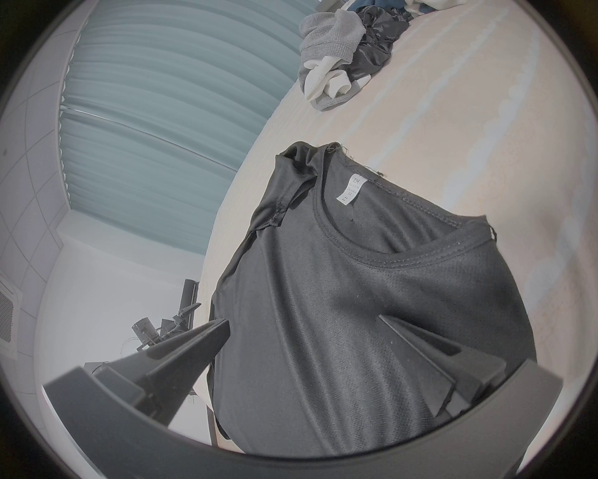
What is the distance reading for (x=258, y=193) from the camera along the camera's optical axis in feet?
1.39

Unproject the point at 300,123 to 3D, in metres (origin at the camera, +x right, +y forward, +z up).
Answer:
(0.005, 0.339, 0.279)

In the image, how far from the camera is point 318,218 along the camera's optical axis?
0.17m

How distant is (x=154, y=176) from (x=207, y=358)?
210.5 cm

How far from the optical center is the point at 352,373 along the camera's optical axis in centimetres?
9.2

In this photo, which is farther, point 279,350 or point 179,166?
point 179,166

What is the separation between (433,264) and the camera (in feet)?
0.24

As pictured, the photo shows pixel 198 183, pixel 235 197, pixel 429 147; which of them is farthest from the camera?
pixel 198 183

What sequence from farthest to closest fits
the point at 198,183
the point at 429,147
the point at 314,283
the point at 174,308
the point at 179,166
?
the point at 174,308 > the point at 198,183 > the point at 179,166 > the point at 314,283 > the point at 429,147

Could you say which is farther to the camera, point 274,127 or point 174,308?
point 174,308

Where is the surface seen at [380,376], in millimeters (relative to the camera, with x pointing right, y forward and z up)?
(52, 76, -86)

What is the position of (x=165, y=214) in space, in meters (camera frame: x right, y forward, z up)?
(-1.737, 1.720, 0.331)

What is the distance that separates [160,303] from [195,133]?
7.597 ft

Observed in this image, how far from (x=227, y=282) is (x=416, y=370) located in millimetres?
401

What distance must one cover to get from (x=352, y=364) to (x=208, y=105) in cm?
169.1

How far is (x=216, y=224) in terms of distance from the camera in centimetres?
112.5

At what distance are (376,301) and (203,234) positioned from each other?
2491 millimetres

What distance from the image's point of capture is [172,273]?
199.4 centimetres

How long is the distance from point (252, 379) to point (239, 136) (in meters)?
1.63

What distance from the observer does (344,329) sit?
0.364 ft

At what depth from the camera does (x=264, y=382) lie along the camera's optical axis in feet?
0.52

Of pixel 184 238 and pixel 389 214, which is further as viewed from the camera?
pixel 184 238

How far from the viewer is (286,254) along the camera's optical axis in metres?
0.21
